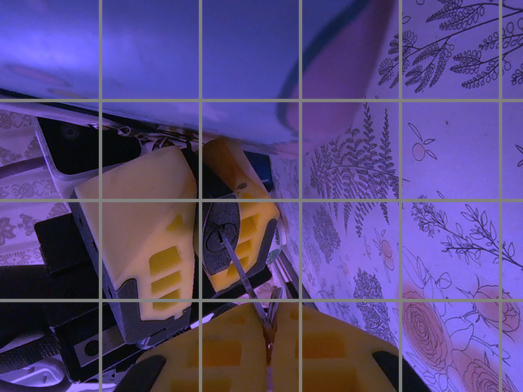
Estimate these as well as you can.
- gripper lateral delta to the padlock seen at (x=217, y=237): 1.5 centimeters left
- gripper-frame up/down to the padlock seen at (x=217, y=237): 1.9 centimeters up
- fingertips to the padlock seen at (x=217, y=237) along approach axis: 1.4 centimeters
